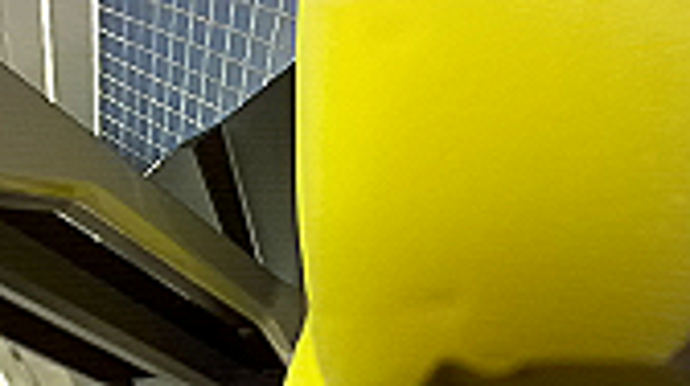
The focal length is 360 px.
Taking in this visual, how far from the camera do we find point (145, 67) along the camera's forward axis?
78.2 cm

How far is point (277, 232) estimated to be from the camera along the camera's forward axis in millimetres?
369

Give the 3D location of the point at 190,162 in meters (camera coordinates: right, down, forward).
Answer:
(-0.159, -0.038, 0.395)

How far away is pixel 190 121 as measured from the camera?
2.494 feet

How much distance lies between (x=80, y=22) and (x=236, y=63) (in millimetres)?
428

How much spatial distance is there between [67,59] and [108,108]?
130 millimetres

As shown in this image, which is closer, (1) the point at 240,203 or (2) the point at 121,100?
(1) the point at 240,203

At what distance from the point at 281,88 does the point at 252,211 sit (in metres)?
0.133

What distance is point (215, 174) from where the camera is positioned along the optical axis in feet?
1.308

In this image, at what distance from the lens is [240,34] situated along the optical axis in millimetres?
637

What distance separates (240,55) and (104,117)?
1.606 ft

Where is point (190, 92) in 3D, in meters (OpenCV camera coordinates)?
(-0.297, -0.214, 0.737)

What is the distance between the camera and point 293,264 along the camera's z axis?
0.365 m

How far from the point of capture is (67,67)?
2.658 ft

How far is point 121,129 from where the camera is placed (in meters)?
0.890

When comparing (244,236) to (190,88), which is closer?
(244,236)

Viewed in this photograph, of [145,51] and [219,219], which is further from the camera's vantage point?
[145,51]

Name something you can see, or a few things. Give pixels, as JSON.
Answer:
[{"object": "bright yellow sponge", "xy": [494, 186]}]
